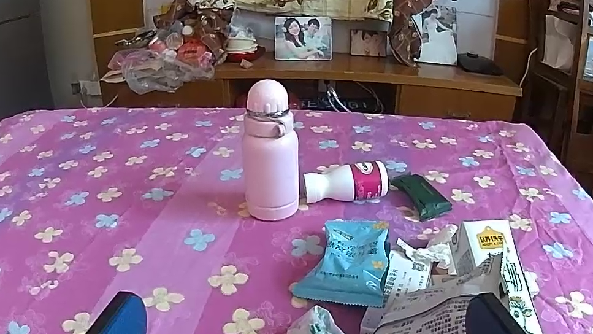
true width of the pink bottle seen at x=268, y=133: 6.5 cm.
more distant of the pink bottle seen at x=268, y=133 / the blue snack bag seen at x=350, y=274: The pink bottle.
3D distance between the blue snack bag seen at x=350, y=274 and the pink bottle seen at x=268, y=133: 18.2 cm.
